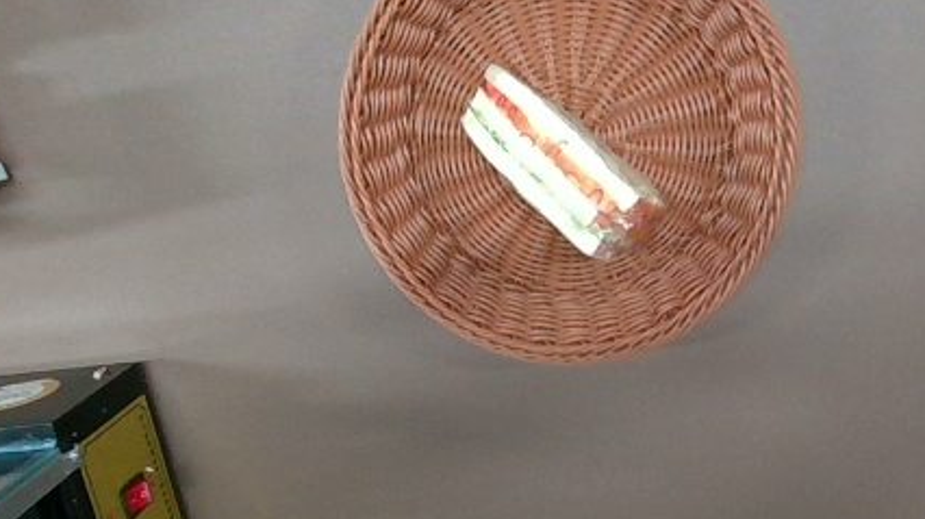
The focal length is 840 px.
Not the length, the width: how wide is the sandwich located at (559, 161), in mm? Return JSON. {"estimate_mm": 54}
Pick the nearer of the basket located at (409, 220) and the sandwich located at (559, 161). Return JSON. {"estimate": "sandwich"}
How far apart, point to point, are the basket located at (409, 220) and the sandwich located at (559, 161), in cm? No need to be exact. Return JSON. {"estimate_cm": 14}
